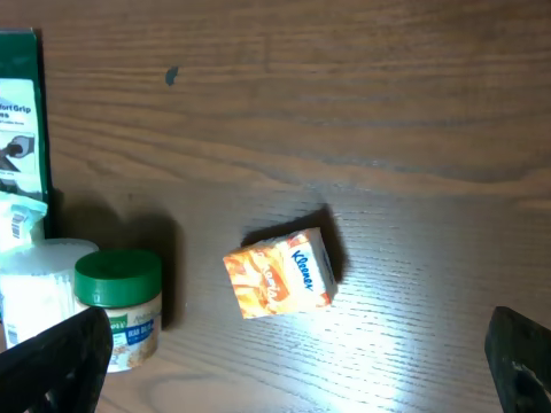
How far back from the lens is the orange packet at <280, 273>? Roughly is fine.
26 cm.
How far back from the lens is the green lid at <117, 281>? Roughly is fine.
28 cm.
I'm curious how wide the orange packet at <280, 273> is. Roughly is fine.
5 cm.
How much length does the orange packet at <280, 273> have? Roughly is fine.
7 cm.
